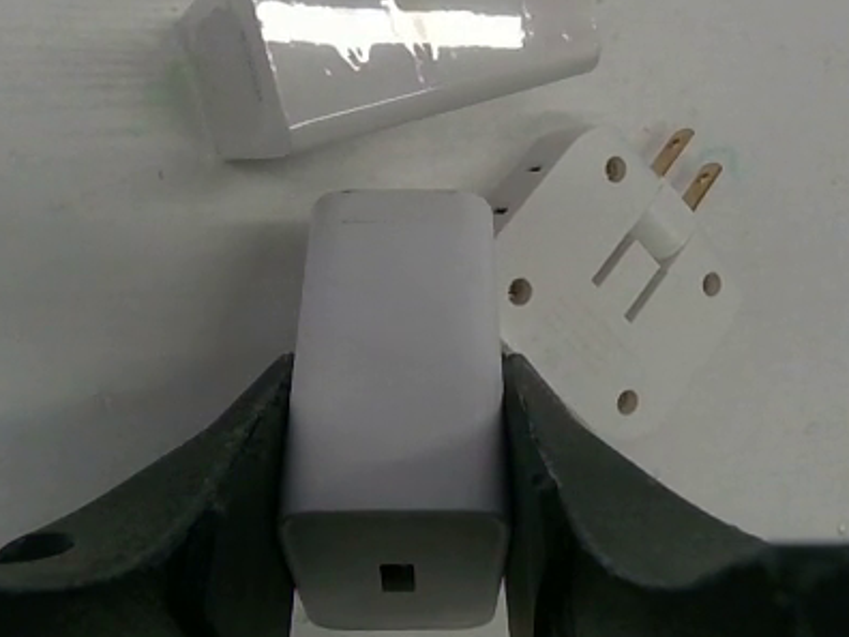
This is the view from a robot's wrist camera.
<question>Suppose a cable pulls the white charger block at 326,41 and the white plug at 622,299 toward the lens at the same speed. Does the white charger block at 326,41 arrive first?</question>
<answer>yes</answer>
<question>Would the white charger block at 326,41 lead if the white plug at 622,299 and the white charger block at 326,41 got reeled in toward the camera together?</question>
<answer>yes</answer>
<question>Taking the top-left corner as the origin, which would have the maximum y pixel coordinate, the white plug at 622,299 or the white charger block at 326,41?</question>
<answer>the white plug</answer>
<question>If the white charger block at 326,41 tows the white plug at 622,299 behind it, which way is the pair heading in the image, left or right?</question>
<answer>left</answer>
<question>Tracing a straight line with your finger from the white plug at 622,299 toward the white charger block at 326,41, do you move left or right?</question>
<answer>left</answer>
